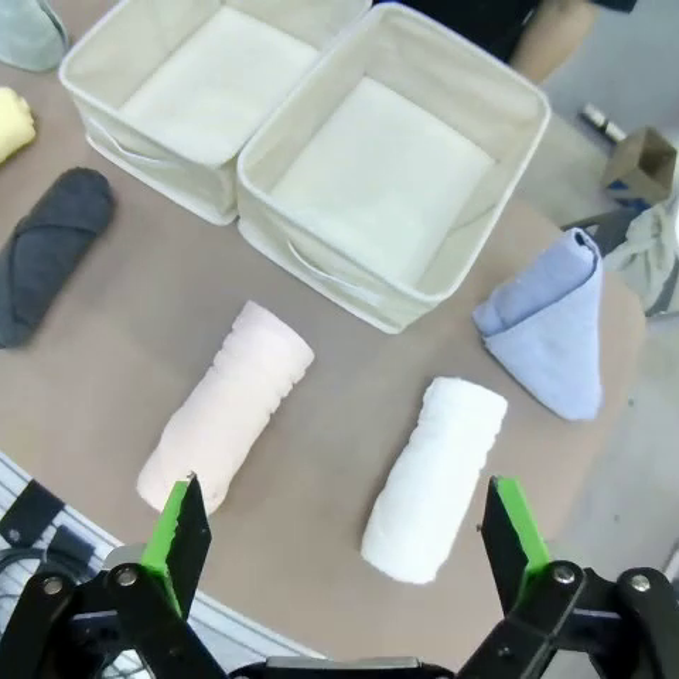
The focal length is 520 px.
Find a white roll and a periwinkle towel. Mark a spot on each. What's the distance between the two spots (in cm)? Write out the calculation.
White roll: at (423, 501), depth ~ 48.0 cm
Periwinkle towel: at (536, 321), depth ~ 47.9 cm
Offset in the image plane ~ 20.7 cm
Depth offset = 48.0 - 47.9 = 0.1 cm
Distance = sqrt(offset in the image plane**2 + depth offset**2) = sqrt(20.7**2 + 0.1**2) = 20.7 cm
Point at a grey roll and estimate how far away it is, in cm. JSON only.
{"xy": [14, 293], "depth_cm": 44.1}
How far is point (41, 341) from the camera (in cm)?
50.4
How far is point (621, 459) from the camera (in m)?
1.599
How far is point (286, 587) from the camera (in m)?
0.520
